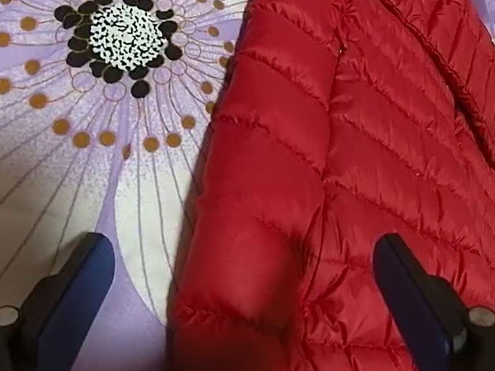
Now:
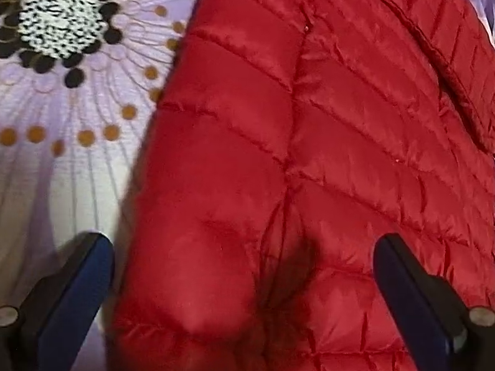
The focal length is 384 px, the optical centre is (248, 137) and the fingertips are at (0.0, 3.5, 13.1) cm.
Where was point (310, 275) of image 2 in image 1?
[344, 273]
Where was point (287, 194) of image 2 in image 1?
[326, 200]
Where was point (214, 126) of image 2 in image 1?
[265, 138]
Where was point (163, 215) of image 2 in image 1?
[222, 215]
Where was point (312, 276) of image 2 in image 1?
[346, 274]
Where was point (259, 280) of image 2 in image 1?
[301, 276]
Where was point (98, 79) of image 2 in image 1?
[162, 92]
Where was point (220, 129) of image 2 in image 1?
[271, 140]
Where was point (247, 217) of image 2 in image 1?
[293, 219]
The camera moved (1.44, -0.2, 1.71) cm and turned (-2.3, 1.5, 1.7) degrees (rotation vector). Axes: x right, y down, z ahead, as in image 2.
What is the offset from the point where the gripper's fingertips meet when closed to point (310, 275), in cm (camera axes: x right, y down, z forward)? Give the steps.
Match in image 1: (344, 273)
Lens distortion: too large to triangulate
Estimated depth ≈ 13.7 cm
Right of the camera ≈ 2.4 cm
Down from the camera ≈ 5.2 cm
Offset = (right, down, depth) - fingertips = (2.4, 5.2, 13.7) - (0.0, 3.5, 13.1) = (2.4, 1.7, 0.6) cm
Between the fingers? no
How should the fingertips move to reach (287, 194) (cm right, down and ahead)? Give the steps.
Match in image 1: (326, 200)
Lens distortion: small
With the camera's turn undone = (326, 200) rotated by (2.3, -1.5, -1.7) degrees = (317, 182)
Shift in x = 317 - 287 = 30 px
Pixels from centre = 317 - 248 = 69 px
Depth = (focal length * move right - pixels from centre * move ahead) / shift = (384 * 1.44 - 69 * 1.71) / 30 = (552.96 - 117.99) / 30 = 434.97 / 30 = 14.5 cm
Right of the camera = (x - centre x) * depth / focal length = (287 - 248) * 14.5 / 384 = 1.5 cm
Down from the camera = (y - centre y) * depth / focal length = (194 - 137) * 14.5 / 384 = 2.2 cm
Offset = (right, down, depth) - fingertips = (1.5, 2.2, 14.5) - (0.0, 3.5, 13.1) = (1.5, -1.3, 1.4) cm
Between the fingers? no
